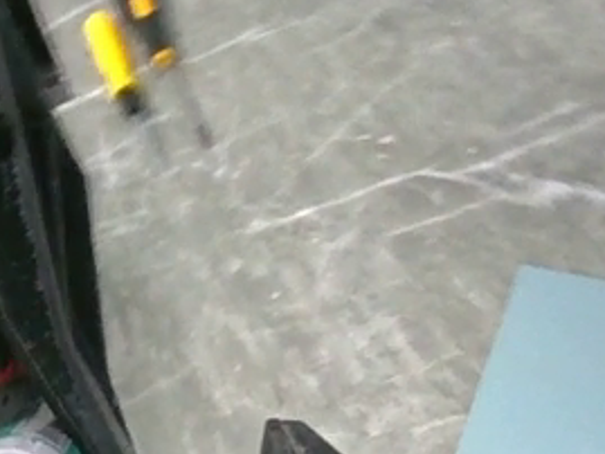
Q: how far is the spot at pixel (340, 398) from the spot at pixel (174, 331) in real life
Round it.
A: 12cm.
Q: Camera distance of the spot at pixel (174, 331)? Round it.
A: 56cm.
Q: Depth estimate for the spot at pixel (376, 126), please. Round it.
A: 55cm.
